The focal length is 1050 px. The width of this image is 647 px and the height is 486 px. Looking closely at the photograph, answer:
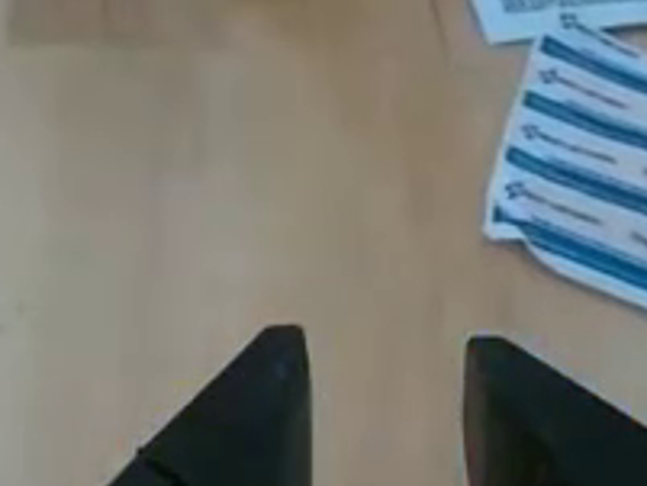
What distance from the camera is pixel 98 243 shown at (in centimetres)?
18.0

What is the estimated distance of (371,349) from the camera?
178mm

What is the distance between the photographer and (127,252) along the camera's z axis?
0.18m

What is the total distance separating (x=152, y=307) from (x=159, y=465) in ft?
0.33

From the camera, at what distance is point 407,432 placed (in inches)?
6.74

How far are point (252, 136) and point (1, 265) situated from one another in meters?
0.05

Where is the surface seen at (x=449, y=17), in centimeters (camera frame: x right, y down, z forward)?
(2.7, -4.8, 22.1)

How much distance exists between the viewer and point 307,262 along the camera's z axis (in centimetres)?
18.4

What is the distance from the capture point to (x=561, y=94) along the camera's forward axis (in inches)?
8.40

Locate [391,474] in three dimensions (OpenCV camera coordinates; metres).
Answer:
(0.011, 0.036, 0.167)

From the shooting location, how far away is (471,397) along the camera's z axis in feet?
0.33

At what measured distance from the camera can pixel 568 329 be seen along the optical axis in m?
0.19

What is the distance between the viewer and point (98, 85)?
0.20m

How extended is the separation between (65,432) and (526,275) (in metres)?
0.09

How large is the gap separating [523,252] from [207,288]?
58 millimetres

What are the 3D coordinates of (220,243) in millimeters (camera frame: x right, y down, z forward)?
(-18, 0, 184)

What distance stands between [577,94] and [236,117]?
7.1 centimetres
